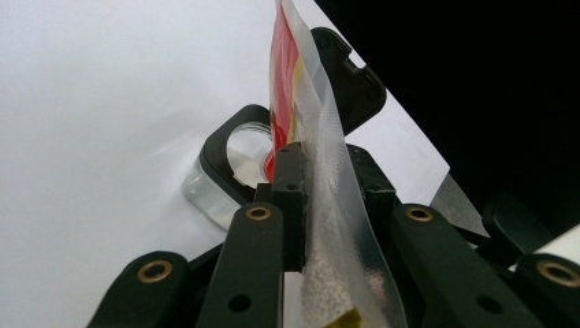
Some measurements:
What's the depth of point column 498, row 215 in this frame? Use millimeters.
Depth: 378 mm.
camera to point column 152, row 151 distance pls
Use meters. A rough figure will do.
It's about 0.27 m away.
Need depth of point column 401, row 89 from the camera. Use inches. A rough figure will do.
37 in.
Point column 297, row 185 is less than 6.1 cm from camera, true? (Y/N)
N.
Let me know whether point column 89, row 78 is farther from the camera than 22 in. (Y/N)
N.
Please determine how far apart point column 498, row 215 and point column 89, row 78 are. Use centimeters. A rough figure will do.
I get 48 cm.
